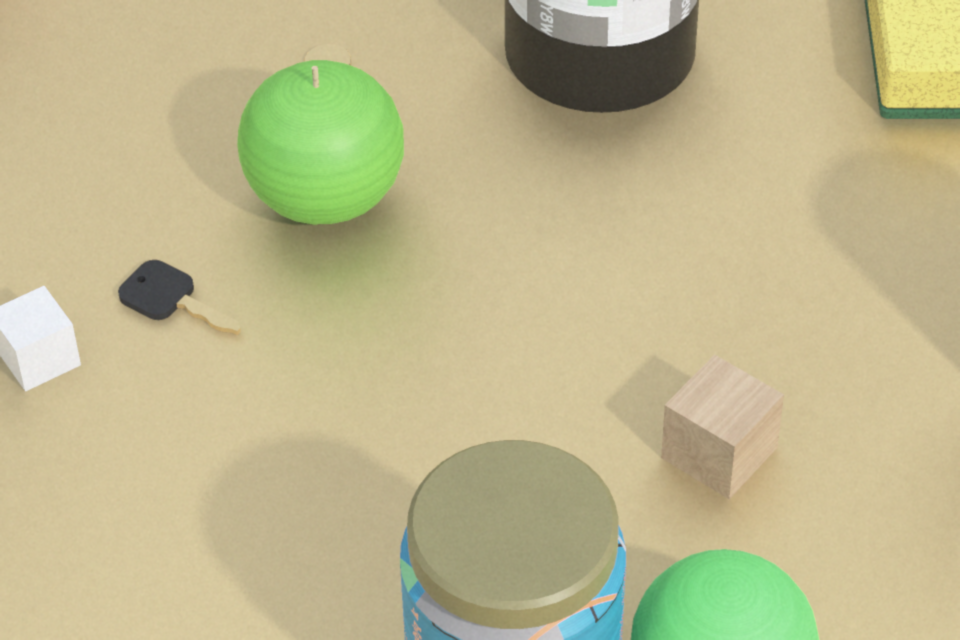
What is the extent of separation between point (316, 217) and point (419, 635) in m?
0.256

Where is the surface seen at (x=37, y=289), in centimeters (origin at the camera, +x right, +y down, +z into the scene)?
(-18.0, -1.2, 100.0)

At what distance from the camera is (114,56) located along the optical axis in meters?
1.130

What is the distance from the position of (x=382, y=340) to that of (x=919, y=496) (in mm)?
227

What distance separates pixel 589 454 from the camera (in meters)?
0.972

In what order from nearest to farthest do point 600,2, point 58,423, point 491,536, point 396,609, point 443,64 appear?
1. point 491,536
2. point 396,609
3. point 58,423
4. point 600,2
5. point 443,64

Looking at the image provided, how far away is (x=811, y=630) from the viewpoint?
2.811 ft

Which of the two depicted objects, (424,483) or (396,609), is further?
(396,609)

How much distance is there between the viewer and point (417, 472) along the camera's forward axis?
967 mm

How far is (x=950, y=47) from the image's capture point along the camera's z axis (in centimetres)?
108.0

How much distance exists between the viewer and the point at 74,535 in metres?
0.948

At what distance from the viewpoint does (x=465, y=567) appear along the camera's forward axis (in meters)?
0.802

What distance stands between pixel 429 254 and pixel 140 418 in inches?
5.72

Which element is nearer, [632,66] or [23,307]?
[23,307]

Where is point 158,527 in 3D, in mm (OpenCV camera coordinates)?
(-125, 80, 950)

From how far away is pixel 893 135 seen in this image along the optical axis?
1089 mm

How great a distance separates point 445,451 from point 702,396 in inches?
4.15

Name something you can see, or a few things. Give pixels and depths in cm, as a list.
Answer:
- key (168, 296): 102.5 cm
